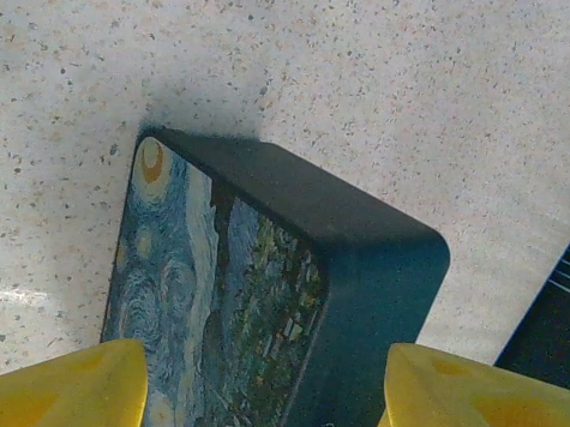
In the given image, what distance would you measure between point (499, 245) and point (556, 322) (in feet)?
0.95

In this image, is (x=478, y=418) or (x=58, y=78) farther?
(x=58, y=78)

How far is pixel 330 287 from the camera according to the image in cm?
13.0

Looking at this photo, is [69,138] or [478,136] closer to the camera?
[69,138]

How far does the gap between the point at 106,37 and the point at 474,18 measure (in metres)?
0.26

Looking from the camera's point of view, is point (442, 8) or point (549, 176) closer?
point (442, 8)

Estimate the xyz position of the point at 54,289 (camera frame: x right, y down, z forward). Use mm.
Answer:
(-113, 37, 223)

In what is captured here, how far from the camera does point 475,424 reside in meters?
0.06

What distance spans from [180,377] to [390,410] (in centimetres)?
12.2

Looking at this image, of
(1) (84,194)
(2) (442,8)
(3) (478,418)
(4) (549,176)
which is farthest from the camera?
(4) (549,176)

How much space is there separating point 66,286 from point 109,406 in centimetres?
17.3

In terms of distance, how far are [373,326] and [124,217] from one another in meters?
0.13

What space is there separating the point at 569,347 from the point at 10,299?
77.2 centimetres

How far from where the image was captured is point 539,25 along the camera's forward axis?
1.289 ft

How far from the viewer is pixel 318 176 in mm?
204

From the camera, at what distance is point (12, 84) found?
0.566 ft

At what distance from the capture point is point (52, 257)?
21.5cm

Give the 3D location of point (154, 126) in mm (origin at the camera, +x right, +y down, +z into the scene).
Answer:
(-62, -41, 218)

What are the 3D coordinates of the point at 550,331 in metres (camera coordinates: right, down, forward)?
(0.407, 0.181, 0.745)

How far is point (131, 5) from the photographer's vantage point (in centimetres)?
18.7

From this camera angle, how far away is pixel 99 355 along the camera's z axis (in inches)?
3.17

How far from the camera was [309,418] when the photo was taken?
0.16 m

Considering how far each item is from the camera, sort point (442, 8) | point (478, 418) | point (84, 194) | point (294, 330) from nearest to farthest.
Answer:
point (478, 418) → point (294, 330) → point (84, 194) → point (442, 8)
